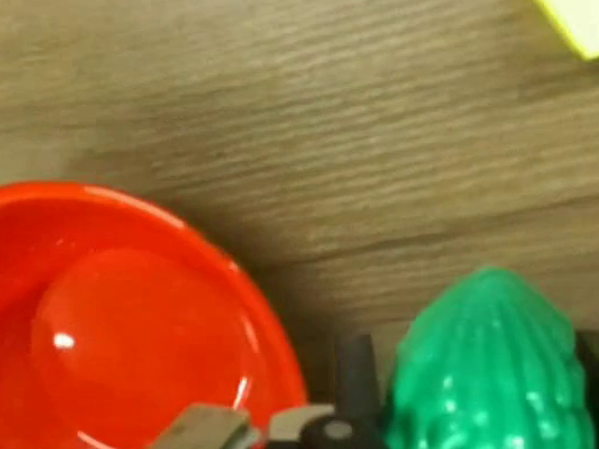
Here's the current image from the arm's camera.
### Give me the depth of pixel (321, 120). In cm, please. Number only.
28.9

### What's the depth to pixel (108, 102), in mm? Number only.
305

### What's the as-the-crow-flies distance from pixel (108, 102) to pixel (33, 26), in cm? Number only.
3.6

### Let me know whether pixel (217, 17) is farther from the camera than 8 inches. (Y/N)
Y

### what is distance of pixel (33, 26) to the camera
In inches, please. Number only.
12.0

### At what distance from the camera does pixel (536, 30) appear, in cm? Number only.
26.6

